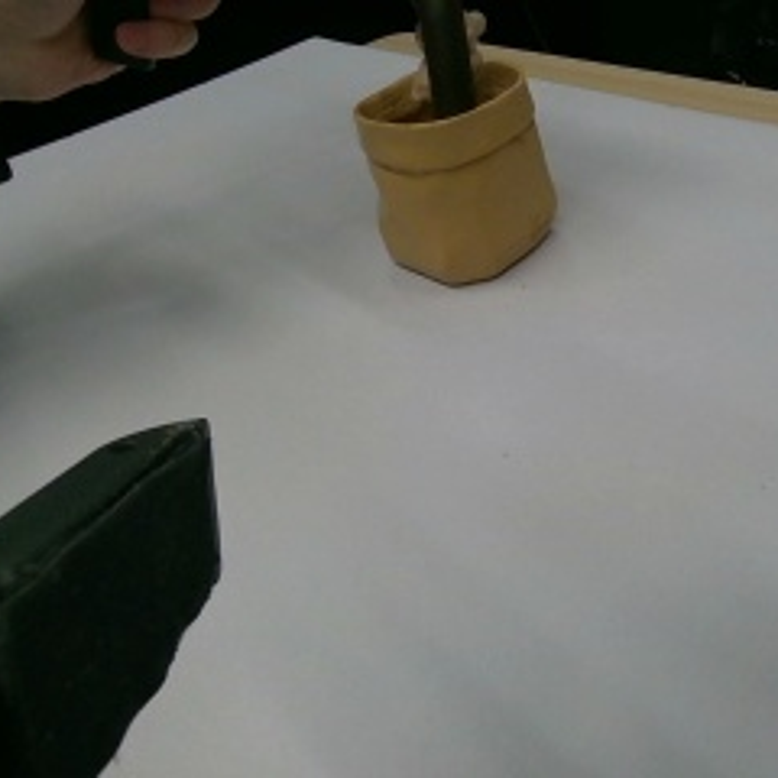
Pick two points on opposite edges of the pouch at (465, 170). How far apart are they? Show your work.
Physical size ≈ 7.4 cm
Edge pixels: (381, 191), (542, 152)
Size in pixels = √((542 - 381)² + (191 - 152)²) = 166 px
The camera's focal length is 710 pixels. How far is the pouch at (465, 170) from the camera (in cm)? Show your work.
Distance from the camera = focal length · physical size / size in pixels = 710 · 7.4 / 166 = 31.7 cm
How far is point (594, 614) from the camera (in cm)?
19.5
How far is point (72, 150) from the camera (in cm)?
55.0
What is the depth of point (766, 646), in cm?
18.0
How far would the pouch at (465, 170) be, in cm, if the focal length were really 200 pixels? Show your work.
Distance from the camera = focal length · physical size / size in pixels = 200 · 7.4 / 166 = 8.9 cm
